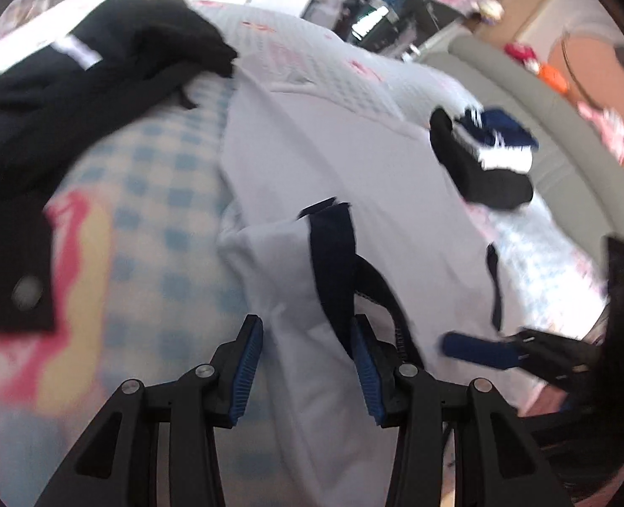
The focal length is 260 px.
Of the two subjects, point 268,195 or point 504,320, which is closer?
point 268,195

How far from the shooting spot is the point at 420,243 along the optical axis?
8.27 inches

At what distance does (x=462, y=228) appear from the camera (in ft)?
0.912

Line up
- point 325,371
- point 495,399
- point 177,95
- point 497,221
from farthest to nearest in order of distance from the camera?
1. point 497,221
2. point 177,95
3. point 325,371
4. point 495,399

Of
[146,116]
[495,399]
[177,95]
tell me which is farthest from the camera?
[177,95]

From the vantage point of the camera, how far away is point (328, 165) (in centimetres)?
20.6

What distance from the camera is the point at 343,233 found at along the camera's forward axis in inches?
4.21

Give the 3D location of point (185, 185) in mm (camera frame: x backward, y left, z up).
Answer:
(-135, 74, 40)

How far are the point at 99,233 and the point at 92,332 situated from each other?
0.155ft

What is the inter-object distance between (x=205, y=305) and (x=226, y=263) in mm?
25

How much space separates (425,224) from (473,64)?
1344 millimetres

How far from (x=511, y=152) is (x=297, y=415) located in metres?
0.586

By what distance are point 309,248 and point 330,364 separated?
5.5 centimetres

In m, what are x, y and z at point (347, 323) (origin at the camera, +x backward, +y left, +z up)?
(-0.115, -0.016, -0.032)

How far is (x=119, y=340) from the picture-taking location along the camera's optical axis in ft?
0.243

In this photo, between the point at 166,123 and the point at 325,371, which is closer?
the point at 325,371

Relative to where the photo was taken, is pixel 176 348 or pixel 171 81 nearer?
pixel 176 348

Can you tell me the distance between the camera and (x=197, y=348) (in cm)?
9.5

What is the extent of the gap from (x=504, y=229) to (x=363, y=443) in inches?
20.07

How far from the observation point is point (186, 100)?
196 millimetres

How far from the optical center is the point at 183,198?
0.131m

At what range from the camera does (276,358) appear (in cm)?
10.8

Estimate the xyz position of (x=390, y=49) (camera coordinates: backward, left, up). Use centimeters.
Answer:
(-150.7, -63.5, 161.1)
